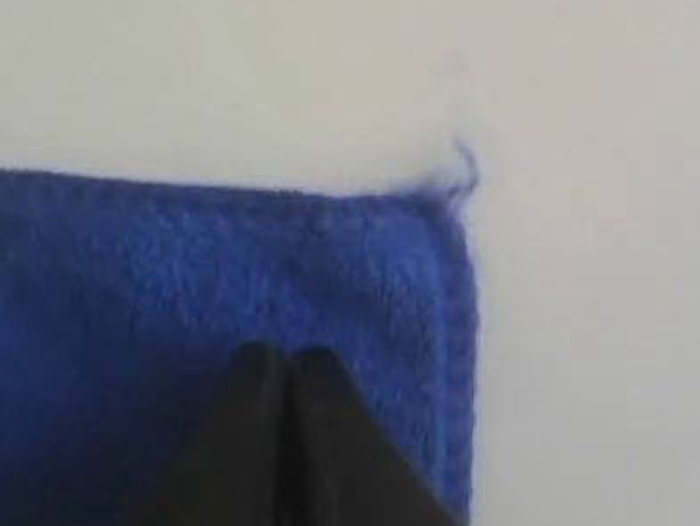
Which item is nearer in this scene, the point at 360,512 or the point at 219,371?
the point at 360,512

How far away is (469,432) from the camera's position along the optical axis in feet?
0.433

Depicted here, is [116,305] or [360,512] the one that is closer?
[360,512]

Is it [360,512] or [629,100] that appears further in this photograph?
[629,100]

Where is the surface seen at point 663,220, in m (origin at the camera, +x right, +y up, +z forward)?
(0.045, 0.006, 0.132)

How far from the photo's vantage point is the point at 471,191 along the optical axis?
13.3 centimetres

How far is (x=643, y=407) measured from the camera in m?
0.136

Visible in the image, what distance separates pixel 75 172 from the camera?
134 mm

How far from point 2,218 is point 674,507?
0.107m

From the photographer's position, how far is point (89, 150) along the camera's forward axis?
13.4 cm

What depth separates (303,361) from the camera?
0.368ft

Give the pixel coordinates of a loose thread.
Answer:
(467,168)

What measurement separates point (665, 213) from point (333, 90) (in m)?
0.051

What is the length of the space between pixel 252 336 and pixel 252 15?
4.8 centimetres

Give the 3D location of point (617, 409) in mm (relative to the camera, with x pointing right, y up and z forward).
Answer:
(39, -21, 136)

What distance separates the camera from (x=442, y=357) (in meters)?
0.129

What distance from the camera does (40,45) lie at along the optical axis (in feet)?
0.433

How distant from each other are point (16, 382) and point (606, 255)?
8.8 centimetres
